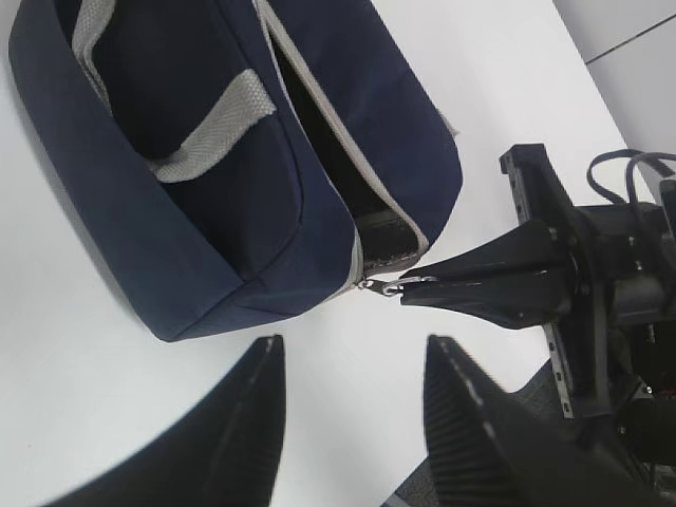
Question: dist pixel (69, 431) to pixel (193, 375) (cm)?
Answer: 8.2 centimeters

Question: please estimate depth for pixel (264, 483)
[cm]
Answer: 9.7 centimeters

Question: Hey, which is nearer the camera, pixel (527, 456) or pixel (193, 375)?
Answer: pixel (527, 456)

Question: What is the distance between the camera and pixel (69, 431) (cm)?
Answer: 33.2 centimeters

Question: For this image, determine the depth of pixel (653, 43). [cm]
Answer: 63.2 centimeters

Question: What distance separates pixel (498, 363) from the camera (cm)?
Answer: 50.9 centimeters

